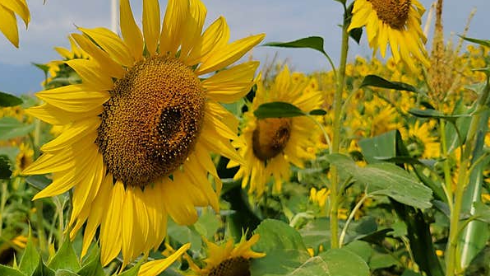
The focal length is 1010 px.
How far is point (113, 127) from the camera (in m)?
0.750
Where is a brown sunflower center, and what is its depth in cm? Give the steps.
Pixel: (151, 121)
Opposite edges: (122, 182), (179, 62)
Size in pixels = sqrt((179 - 122)^2 + (182 - 62)^2) = 133 px
True size: about 9.9 cm
Distance from the camera = focal length * true size / size in pixels = 1010 * 9.9 / 133 = 75.2 cm
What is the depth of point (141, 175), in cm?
76.9
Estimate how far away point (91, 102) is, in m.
0.740
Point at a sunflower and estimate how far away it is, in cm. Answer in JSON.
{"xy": [145, 123], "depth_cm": 74.3}
